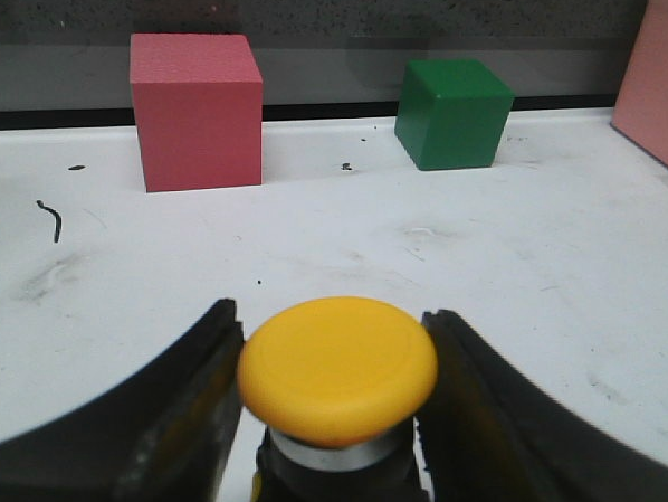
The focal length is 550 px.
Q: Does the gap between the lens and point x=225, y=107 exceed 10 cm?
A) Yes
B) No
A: A
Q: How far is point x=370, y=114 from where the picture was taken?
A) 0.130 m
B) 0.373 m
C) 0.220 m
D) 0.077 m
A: B
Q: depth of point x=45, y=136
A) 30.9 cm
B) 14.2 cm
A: A
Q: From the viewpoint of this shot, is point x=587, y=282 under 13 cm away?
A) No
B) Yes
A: A
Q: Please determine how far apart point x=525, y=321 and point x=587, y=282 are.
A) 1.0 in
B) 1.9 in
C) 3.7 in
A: B
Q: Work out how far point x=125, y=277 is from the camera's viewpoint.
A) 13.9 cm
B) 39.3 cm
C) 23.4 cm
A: C
